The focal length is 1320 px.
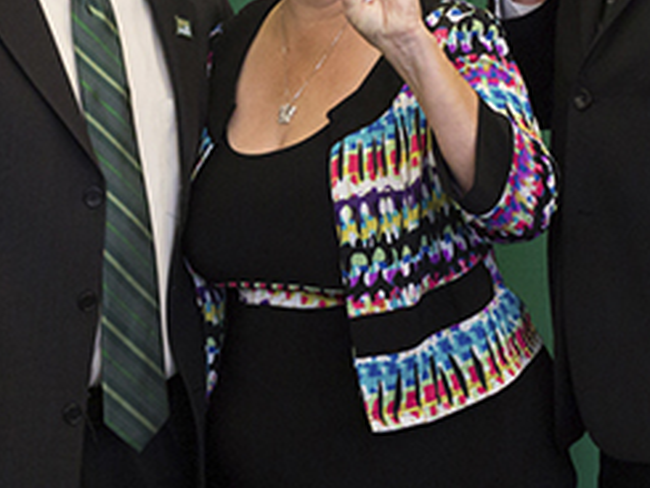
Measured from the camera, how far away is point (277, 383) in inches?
73.1

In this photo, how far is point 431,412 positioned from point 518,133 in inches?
15.2

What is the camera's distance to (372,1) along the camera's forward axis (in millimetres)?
1644

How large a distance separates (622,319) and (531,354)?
0.19 meters

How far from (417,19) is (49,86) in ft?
1.60

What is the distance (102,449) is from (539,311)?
1.25 m

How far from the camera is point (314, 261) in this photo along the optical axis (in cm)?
181

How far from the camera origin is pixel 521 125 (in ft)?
5.81

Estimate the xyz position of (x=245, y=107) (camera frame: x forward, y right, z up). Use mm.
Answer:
(1982, -120, 206)

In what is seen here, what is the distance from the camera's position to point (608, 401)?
1804 millimetres

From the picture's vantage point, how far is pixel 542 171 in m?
1.76

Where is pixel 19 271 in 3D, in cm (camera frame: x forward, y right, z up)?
(170, -40, -4)

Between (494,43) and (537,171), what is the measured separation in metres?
0.21

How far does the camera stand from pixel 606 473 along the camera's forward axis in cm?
198

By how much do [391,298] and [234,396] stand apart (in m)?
0.28

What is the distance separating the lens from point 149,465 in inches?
72.0

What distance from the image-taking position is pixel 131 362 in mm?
1785

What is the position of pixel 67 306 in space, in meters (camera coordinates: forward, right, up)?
(1.71, -0.34, -0.08)
